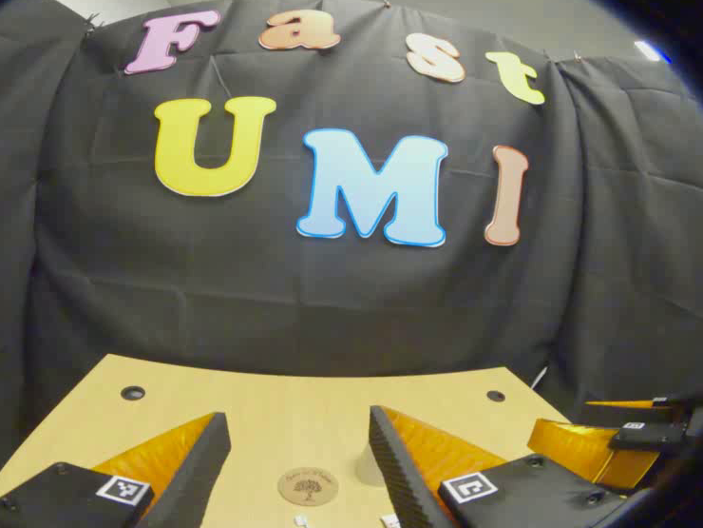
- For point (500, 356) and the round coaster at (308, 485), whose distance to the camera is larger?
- Point (500, 356).
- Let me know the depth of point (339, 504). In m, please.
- ~0.296m.
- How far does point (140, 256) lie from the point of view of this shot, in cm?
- ~57.2cm.
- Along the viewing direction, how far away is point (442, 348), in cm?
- ~71.3cm.
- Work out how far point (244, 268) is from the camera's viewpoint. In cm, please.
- ~61.9cm.
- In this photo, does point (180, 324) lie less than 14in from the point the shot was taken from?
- No.
